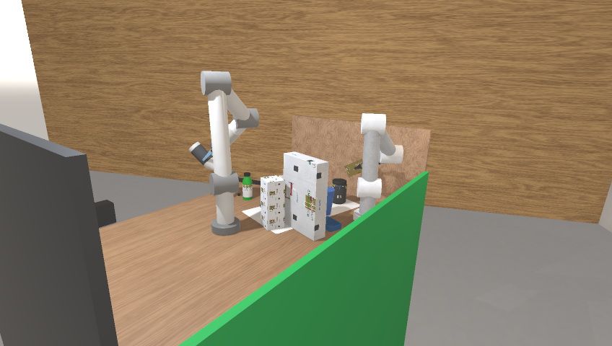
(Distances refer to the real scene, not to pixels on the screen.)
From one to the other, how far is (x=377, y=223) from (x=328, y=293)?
289mm

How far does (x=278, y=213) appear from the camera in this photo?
4.027ft

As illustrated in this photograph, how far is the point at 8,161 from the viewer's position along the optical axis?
0.494 metres

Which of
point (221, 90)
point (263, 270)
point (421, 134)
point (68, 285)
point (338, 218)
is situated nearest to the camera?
point (68, 285)

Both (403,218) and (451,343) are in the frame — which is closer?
(403,218)

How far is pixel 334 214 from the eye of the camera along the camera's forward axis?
1395mm

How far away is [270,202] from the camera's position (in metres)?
1.197

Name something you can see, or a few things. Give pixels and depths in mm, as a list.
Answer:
- jar [339, 190]: 1486 mm
- bottle [201, 155]: 1402 mm
- box [305, 194]: 1151 mm

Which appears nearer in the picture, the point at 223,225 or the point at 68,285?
the point at 68,285

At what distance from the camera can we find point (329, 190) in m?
1.405

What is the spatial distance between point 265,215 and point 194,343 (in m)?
0.766

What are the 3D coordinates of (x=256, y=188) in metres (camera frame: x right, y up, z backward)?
(-0.264, -0.083, -1.697)

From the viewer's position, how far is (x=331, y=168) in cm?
195.6

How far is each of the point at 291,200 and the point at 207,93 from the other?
494 millimetres

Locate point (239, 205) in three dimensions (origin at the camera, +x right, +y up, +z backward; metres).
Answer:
(-0.306, -0.151, -1.459)

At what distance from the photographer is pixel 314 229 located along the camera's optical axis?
3.752 ft

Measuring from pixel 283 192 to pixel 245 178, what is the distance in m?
0.354

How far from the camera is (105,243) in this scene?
1.099 metres
